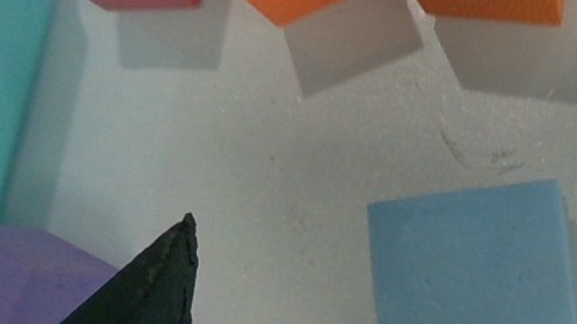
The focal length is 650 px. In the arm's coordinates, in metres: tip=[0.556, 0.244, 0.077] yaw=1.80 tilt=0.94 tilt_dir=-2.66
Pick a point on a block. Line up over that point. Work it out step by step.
Block: pixel (470, 264)
Where the gripper would land: (518, 279)
Error right in the image ≈ -0.013 m
Error up in the image ≈ 0.004 m
Image right, in the arm's axes = (cos(yaw), sin(yaw)) = (cos(1.80), sin(1.80)) = (-0.227, 0.974)
Image up, in the arm's axes = (-sin(yaw), cos(yaw)) = (-0.974, -0.227)
Move = error right × image right + error up × image up = -0.013 × (-0.227, 0.974) + 0.004 × (-0.974, -0.227) = (-0.001, -0.014) m
Goal = tip + move = (0.556, 0.244) + (-0.001, -0.014) = (0.555, 0.230) m
Distance to move = √((-0.001)² + (-0.014)²) = 0.014 m
Lined up to begin with (within 0.02 m)? 0.014 < 0.02, so yes
